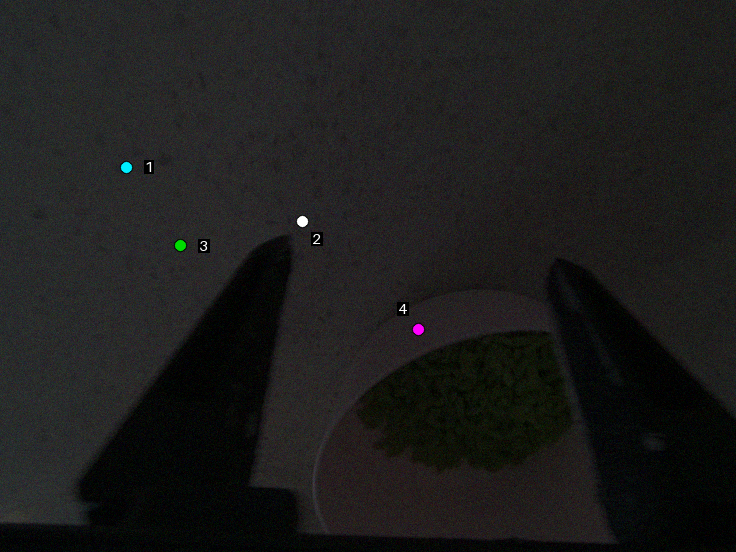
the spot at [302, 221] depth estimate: 168 mm
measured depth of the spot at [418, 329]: 159 mm
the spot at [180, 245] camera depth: 166 mm
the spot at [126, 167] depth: 154 mm
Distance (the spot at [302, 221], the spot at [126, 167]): 56 mm
